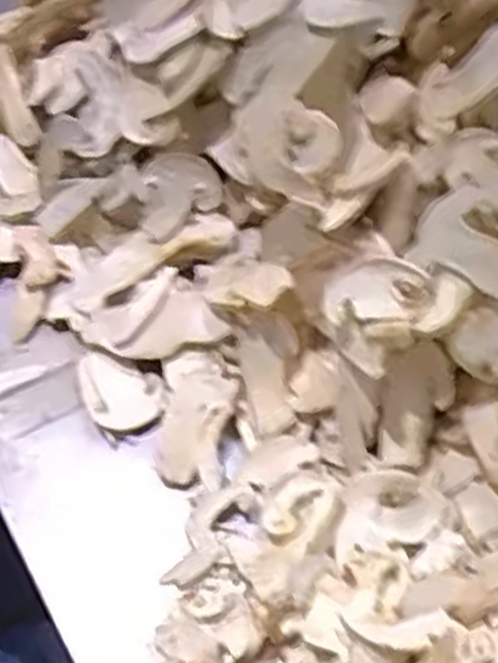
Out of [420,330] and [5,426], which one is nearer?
[420,330]

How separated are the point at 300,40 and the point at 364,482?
0.811ft

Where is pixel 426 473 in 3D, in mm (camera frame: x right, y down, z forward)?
(94, 75, 473)

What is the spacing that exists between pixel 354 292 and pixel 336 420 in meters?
0.069

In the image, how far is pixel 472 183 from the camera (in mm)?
455

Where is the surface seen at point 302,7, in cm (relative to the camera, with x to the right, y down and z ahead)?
(3.0, -18.2, 51.5)

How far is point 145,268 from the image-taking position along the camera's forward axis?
55.6 cm

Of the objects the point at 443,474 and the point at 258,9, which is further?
the point at 258,9

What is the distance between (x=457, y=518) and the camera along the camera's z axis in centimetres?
45.6

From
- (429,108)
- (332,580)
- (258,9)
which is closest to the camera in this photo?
(332,580)

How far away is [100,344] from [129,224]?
3.36 inches

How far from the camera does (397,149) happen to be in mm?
488

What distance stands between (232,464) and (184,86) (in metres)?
0.229

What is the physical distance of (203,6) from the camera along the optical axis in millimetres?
550

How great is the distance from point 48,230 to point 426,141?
0.828 ft

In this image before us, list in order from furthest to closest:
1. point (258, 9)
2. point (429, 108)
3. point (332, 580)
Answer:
point (258, 9)
point (429, 108)
point (332, 580)

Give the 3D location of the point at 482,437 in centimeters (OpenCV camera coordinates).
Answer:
(12.0, 5.4, 45.8)

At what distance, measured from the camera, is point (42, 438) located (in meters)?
0.521

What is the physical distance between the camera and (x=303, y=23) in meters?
0.513

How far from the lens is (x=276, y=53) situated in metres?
0.527

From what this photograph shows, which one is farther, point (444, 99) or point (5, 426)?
point (5, 426)

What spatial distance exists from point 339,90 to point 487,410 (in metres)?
0.197

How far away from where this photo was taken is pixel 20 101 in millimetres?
633
